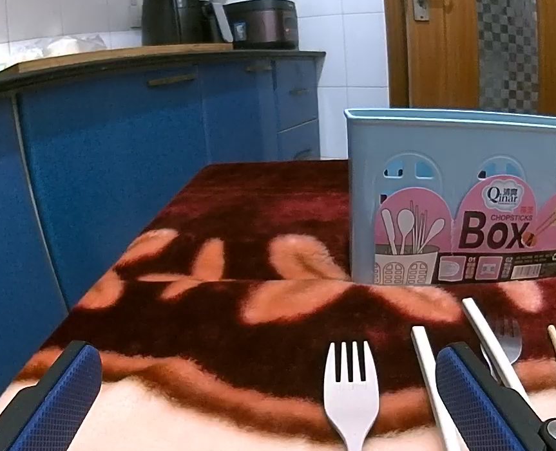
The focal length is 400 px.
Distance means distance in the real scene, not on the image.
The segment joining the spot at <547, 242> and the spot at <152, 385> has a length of 27.2 centimeters.
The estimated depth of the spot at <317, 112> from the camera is 156.8 centimeters.
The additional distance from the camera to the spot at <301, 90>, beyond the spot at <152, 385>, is 121.0 centimeters.
